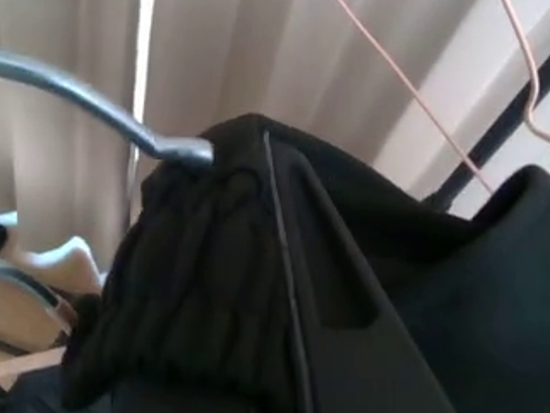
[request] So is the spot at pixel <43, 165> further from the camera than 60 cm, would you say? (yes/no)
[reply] yes
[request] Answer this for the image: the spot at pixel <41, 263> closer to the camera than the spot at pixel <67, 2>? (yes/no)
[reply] no
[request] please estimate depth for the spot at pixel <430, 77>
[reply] approximately 74.3 cm
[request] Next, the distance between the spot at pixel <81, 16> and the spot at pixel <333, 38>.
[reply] approximately 37.1 cm
